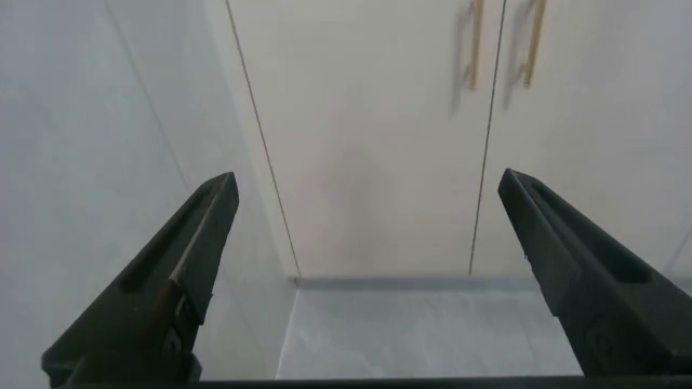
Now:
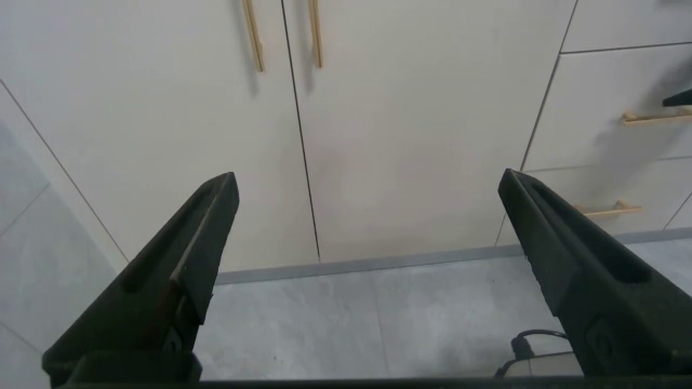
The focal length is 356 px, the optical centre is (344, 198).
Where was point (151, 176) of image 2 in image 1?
[343, 182]
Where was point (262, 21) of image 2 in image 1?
[480, 46]
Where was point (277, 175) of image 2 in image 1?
[453, 186]
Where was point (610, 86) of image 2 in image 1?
out of view
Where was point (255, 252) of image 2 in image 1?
[412, 260]
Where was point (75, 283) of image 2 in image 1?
[263, 274]
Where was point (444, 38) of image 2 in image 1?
[650, 59]
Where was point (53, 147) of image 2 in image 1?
[272, 153]
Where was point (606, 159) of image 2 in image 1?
out of view
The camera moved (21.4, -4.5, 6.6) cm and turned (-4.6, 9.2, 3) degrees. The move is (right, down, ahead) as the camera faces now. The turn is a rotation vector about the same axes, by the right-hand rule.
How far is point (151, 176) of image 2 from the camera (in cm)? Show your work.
Same point in image 1: (343, 182)
Lens distortion: small
Corrected for the turn = (343, 182) rotated by (4.6, -9.2, -3) degrees = (283, 154)
Parallax in x = 283 − 151 = 132 px
Pixels from centre = 283 − 344 = -61 px
Depth = (focal length × move right − pixels from centre × move ahead) / parallax = (356 × 21.4 − (-61) × 6.6) / 132 = (7618.4 − (-402.6)) / 132 = 8021 / 132 = 60.8 cm
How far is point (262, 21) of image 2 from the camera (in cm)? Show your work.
Same point in image 1: (480, 46)
Lens distortion: small
Corrected for the turn = (480, 46) rotated by (4.6, -9.2, -3) degrees = (413, 13)
Parallax in x = 413 − 262 = 151 px
Pixels from centre = 413 − 344 = 69 px
Depth = (focal length × move right − pixels from centre × move ahead) / parallax = (356 × 21.4 − 69 × 6.6) / 151 = (7618.4 − 455.4) / 151 = 7163 / 151 = 47.4 cm
